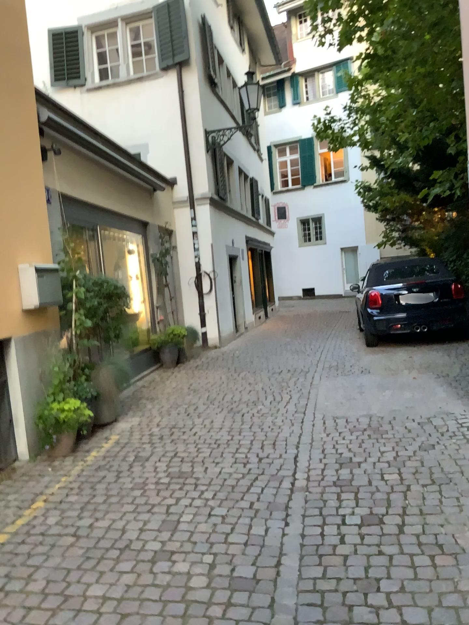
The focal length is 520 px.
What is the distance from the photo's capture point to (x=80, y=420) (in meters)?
4.32

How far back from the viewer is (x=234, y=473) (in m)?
3.60

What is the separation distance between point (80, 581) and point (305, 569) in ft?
3.41

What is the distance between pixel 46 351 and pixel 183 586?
8.61 feet

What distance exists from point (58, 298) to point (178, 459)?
177cm

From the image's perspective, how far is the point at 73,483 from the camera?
11.9 ft

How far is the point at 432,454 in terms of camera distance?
11.8 ft

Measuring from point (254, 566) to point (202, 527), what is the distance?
0.49 meters

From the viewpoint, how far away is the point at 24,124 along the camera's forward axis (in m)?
4.36

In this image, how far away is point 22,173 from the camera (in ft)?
14.2

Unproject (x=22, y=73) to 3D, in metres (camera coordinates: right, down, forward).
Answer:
(-1.78, -1.95, 4.39)

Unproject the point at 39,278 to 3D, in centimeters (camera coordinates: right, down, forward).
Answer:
(-162, -23, 436)

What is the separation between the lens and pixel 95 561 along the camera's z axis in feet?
8.46

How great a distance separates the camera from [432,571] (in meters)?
2.27

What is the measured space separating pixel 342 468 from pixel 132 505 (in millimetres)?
1396

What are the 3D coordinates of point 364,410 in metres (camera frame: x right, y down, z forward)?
(1.22, 0.98, 4.87)

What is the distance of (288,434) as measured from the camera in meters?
4.40
